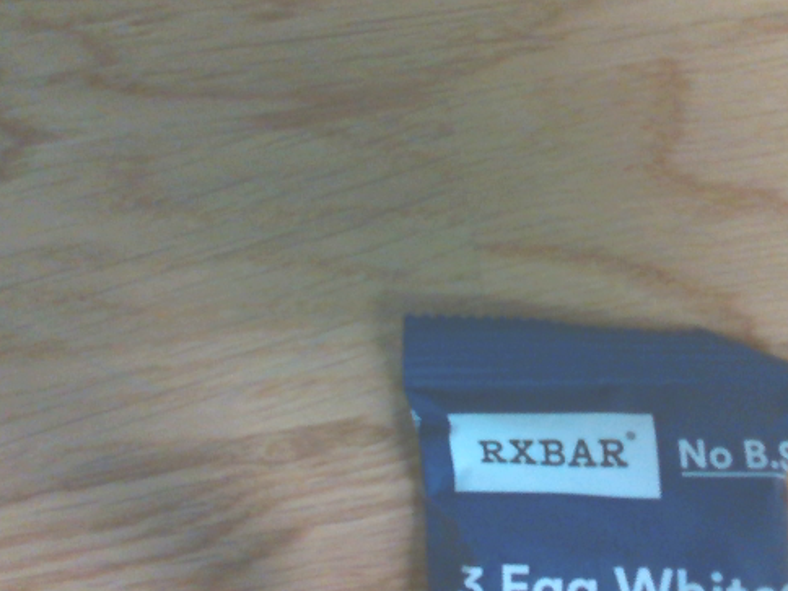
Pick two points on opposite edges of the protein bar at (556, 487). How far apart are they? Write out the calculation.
Physical size: about 6.3 cm
Opposite edges: (423, 482), (786, 497)
Size in the image = sqrt((786 - 423)^2 + (497 - 482)^2) = 363 px
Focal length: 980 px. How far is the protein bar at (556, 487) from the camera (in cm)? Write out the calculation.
Depth = focal length * physical size / size in the image = 980 * 6.3 / 363 = 17.0 cm
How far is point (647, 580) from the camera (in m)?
0.166
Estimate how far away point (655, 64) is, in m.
0.188
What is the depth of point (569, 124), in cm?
18.7
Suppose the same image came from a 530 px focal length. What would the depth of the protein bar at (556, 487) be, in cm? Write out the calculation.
Depth = focal length * physical size / size in the image = 530 * 6.3 / 363 = 9.2 cm
